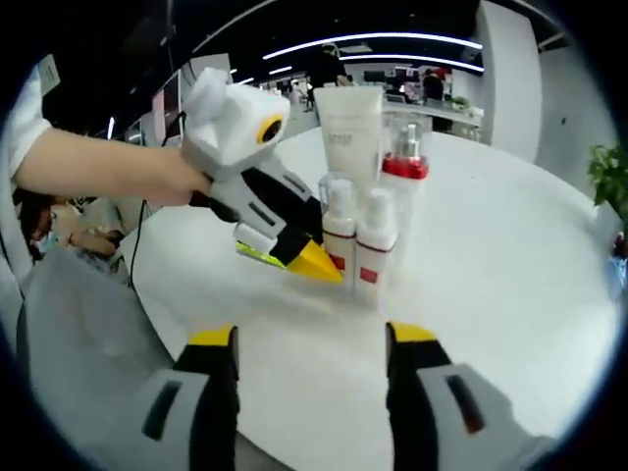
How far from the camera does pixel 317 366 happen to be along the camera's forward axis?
149 mm

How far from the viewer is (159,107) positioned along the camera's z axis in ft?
1.615

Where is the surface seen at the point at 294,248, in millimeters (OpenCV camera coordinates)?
(-13, 11, 157)

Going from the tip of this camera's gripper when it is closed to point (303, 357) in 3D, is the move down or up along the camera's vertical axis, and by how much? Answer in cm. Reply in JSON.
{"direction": "down", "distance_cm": 5.2}

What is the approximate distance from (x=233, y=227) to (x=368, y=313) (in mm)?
254

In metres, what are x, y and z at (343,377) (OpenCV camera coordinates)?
(0.026, 0.117, 0.138)

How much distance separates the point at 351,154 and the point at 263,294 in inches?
6.65

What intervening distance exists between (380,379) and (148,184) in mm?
259

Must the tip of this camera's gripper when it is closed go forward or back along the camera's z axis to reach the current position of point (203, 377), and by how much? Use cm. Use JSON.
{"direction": "back", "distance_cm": 7.1}

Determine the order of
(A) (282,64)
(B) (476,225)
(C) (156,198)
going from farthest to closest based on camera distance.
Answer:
(A) (282,64)
(B) (476,225)
(C) (156,198)

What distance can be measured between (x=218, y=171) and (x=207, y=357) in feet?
0.387

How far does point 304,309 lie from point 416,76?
4.953 meters

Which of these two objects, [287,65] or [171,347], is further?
[287,65]

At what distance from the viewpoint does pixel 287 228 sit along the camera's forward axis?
0.161 m

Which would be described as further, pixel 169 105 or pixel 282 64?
pixel 282 64

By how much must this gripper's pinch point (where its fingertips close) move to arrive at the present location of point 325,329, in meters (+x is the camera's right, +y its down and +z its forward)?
(0.001, 0.033, 0.050)

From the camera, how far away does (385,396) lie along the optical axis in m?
0.118

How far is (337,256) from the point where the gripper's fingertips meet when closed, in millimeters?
55

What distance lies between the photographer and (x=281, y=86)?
12.845 feet

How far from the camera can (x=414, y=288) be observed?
0.641 feet

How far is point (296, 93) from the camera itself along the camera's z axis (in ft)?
12.121

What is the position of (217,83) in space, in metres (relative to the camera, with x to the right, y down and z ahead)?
(-0.061, -0.097, 0.096)

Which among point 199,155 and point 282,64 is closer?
point 199,155

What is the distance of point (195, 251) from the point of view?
29.3cm

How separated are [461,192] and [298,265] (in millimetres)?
377

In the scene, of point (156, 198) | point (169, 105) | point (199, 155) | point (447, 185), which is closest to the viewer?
point (199, 155)

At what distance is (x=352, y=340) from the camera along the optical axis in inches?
6.46
